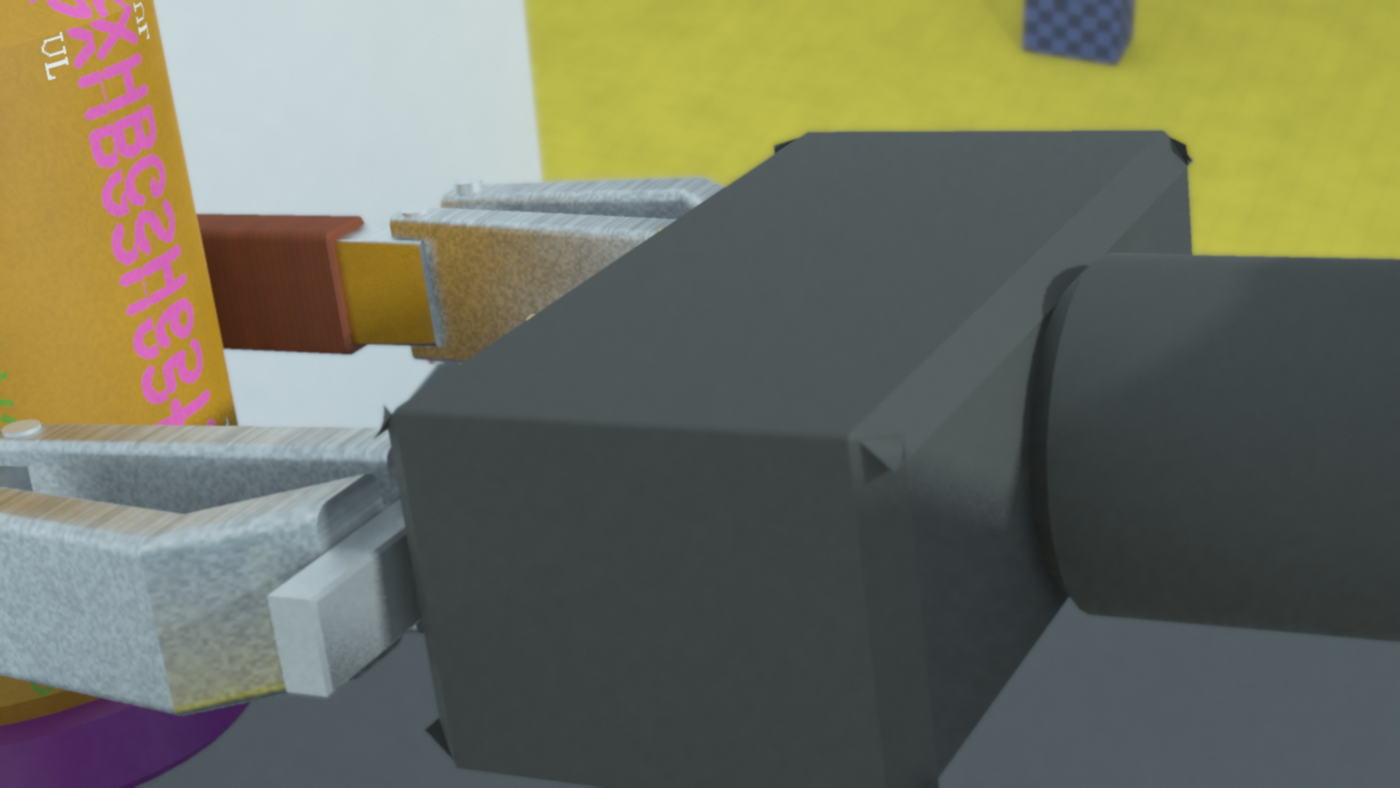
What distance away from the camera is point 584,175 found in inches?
95.37

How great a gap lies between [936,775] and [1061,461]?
0.037 meters

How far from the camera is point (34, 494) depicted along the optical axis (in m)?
0.267

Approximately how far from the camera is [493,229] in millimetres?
346

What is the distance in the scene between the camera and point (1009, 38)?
8.527ft

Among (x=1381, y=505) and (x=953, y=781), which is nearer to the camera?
(x=1381, y=505)

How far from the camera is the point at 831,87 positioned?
8.319 ft

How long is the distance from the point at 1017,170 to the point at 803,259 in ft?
0.129

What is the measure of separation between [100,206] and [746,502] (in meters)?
0.126

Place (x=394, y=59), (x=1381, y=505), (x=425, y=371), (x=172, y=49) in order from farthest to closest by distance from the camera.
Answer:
1. (x=425, y=371)
2. (x=394, y=59)
3. (x=172, y=49)
4. (x=1381, y=505)

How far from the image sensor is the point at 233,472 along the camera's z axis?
0.271 metres

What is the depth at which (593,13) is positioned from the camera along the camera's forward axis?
8.824 ft

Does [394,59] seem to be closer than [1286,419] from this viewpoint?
No

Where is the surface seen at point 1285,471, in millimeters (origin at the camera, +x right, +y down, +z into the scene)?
(59, 8, 243)

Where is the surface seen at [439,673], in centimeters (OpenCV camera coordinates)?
(-2.8, 3.0, 25.7)

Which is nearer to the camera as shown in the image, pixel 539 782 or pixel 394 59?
pixel 539 782

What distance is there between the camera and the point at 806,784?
241mm

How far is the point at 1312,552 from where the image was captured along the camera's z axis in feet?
0.803

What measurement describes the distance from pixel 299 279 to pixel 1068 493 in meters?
0.150

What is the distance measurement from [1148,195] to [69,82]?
0.453ft

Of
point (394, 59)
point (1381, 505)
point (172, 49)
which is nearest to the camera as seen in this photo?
point (1381, 505)

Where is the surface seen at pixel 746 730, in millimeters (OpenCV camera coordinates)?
(5, 34, 241)

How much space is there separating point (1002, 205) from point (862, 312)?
3.9 cm
